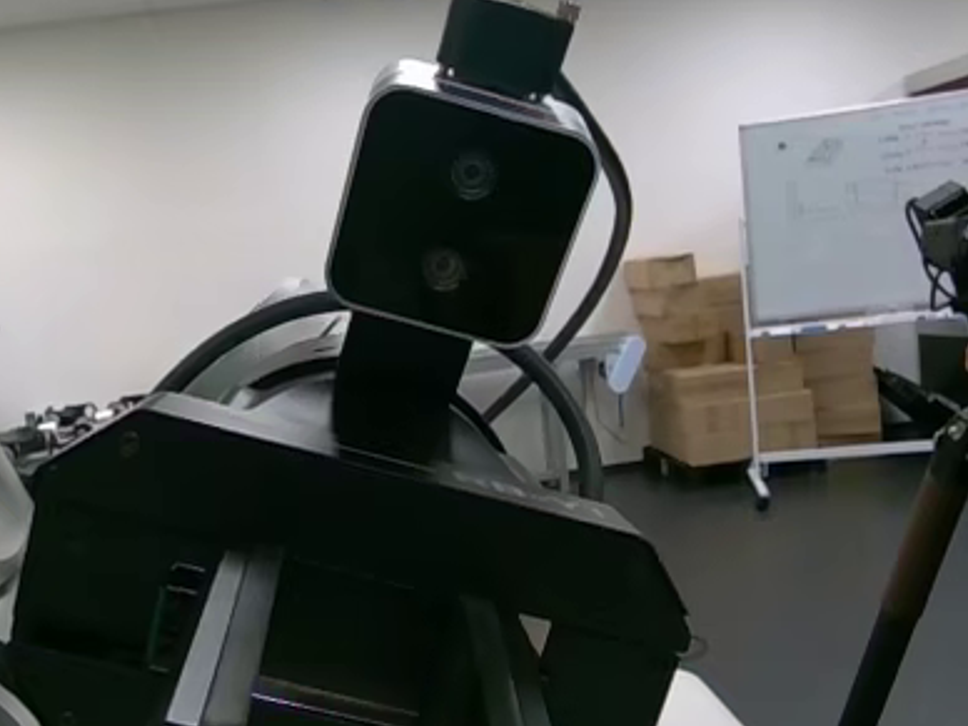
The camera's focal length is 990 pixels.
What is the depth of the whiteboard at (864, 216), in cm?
408.1
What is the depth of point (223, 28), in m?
4.737
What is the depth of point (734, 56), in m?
4.773
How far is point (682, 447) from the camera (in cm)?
451.3
